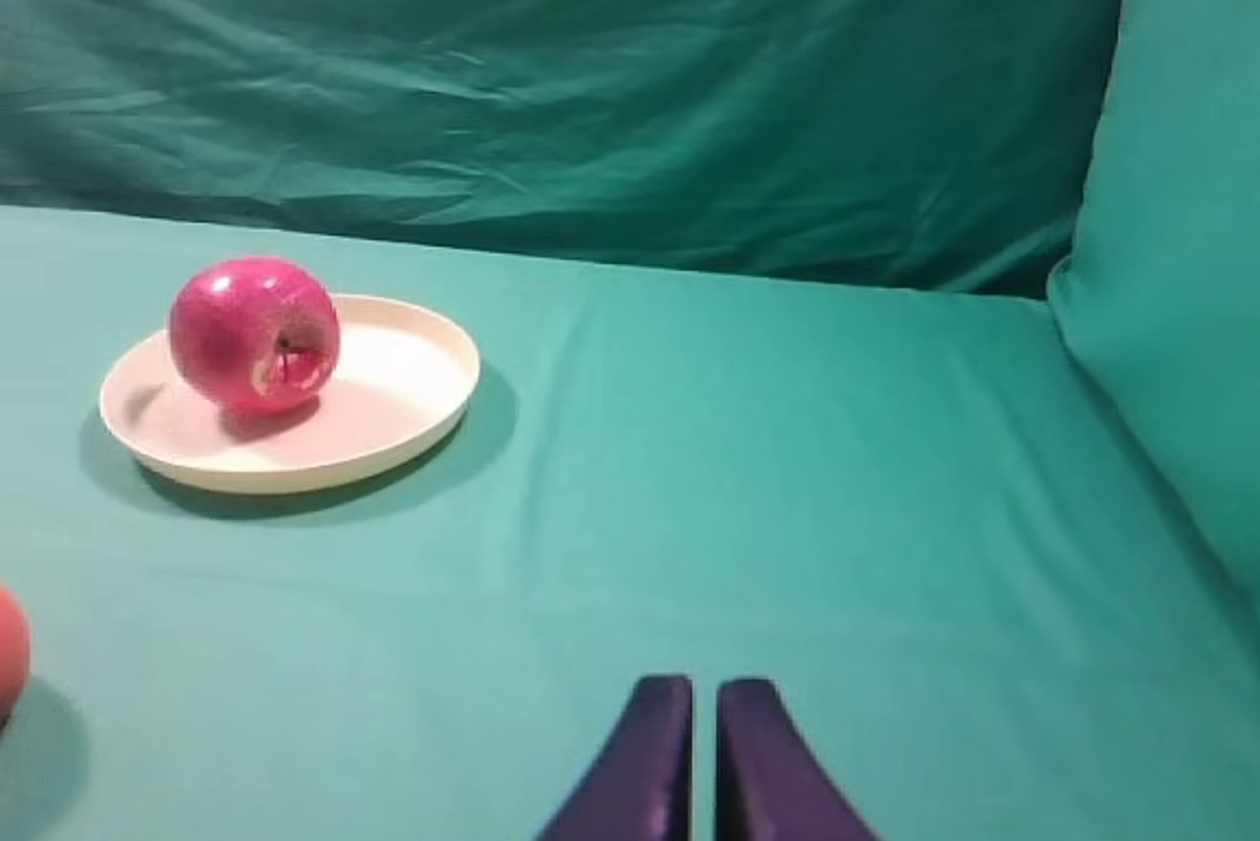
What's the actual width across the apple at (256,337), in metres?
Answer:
0.081 metres.
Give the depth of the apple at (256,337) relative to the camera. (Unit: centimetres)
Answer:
52.1 centimetres.
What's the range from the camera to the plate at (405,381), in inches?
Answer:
23.8 inches.
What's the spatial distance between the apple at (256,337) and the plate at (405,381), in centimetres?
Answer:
9.8 centimetres.
